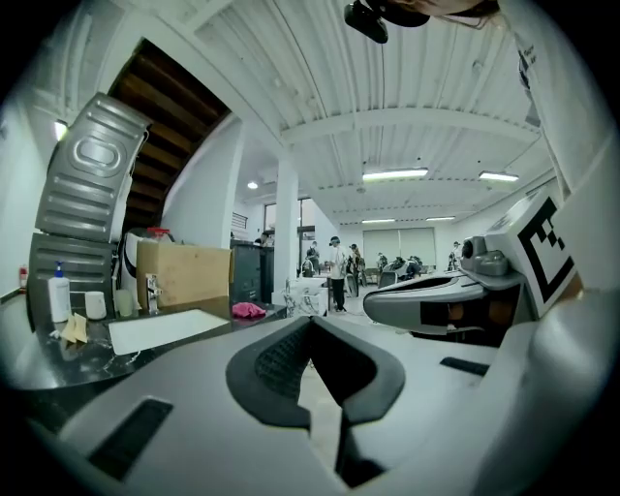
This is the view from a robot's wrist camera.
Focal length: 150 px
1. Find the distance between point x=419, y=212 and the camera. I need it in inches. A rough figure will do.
around 149 inches
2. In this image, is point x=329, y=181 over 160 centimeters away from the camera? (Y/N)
Y
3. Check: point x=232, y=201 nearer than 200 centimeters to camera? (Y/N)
Y
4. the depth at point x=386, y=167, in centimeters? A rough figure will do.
around 247 centimeters
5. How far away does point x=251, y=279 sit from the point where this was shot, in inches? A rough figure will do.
around 64 inches
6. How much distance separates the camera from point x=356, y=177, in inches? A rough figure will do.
around 114 inches
